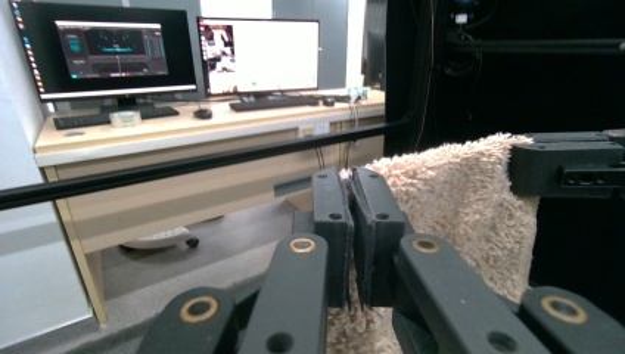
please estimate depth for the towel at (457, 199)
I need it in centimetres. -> roughly 15.9 cm
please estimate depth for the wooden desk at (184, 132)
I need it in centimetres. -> roughly 117.0 cm
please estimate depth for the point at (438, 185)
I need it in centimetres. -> roughly 14.8 cm
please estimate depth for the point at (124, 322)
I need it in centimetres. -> roughly 125.1 cm
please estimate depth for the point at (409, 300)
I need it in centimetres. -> roughly 7.1 cm
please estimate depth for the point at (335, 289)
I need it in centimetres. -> roughly 8.4 cm
